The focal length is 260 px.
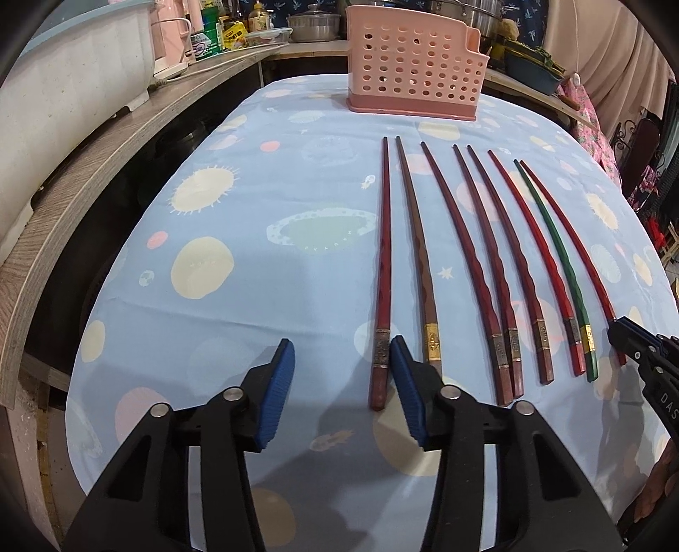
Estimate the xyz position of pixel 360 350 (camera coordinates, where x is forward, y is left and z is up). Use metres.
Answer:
(0.125, -0.010, -0.037)

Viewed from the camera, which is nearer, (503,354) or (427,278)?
(503,354)

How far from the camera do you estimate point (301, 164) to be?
210 mm

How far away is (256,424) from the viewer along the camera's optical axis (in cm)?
6.6

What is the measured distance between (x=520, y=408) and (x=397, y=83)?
1.096 ft

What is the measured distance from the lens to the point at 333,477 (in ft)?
0.297

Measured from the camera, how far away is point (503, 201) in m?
0.187

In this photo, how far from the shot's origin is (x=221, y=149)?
23.7 centimetres

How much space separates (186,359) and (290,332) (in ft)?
0.202

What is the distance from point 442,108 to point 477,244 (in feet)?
0.768

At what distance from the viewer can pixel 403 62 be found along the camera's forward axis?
22.4cm

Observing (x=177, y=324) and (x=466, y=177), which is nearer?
(x=177, y=324)

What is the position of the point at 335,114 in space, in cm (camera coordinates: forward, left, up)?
(27.4, 0.6, 19.5)

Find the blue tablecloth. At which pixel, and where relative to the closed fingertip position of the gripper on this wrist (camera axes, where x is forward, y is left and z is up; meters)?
[255,297], offset (0.011, 0.048, 0.022)

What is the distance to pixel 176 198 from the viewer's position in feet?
0.639

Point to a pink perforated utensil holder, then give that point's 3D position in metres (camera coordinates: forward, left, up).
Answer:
[412,68], at (0.230, -0.086, 0.247)

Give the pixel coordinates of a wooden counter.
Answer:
(85, 178)

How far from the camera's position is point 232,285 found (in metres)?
0.146

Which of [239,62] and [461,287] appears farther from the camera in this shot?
[239,62]

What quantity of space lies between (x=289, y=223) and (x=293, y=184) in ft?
0.141
